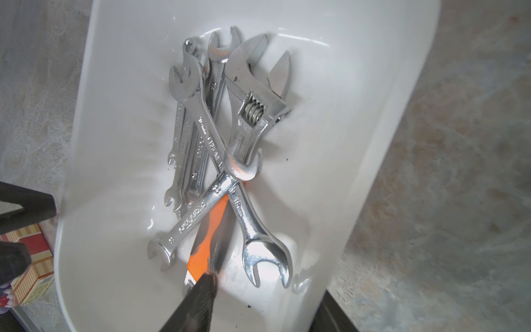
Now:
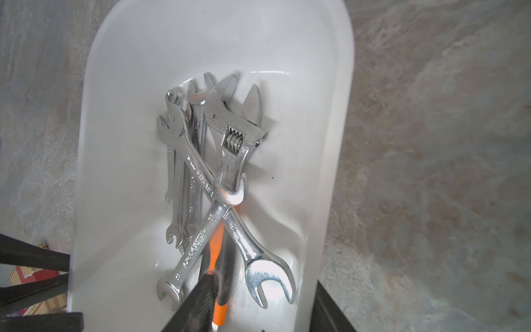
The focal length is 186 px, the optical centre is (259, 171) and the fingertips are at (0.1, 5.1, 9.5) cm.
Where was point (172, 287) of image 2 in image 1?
[163, 249]
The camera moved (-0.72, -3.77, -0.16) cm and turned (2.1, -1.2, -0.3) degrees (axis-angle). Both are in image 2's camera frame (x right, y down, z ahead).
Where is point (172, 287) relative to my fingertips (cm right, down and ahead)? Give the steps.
Match in image 1: (163, 249)
Lens distortion: small, but non-square pixels can throw off triangulation
Depth ≈ 17.1 cm
Right of the camera ≈ -8.0 cm
Down from the camera ≈ 9.9 cm
Offset = (right, down, depth) − fingertips = (-8.0, 9.9, 17.1) − (0.1, 5.1, 9.5) = (-8.1, 4.8, 7.6) cm
Would closing now pinch that exact spot? no
